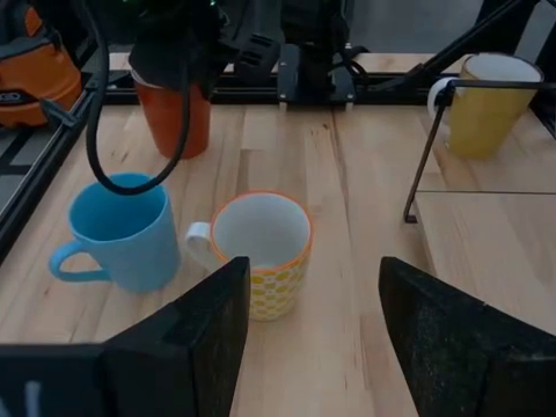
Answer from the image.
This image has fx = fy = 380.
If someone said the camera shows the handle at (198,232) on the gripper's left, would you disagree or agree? Agree
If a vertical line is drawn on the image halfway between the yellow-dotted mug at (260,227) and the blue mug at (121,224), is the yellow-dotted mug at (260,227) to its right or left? Right
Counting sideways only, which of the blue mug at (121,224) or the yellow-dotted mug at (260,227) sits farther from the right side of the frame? The blue mug
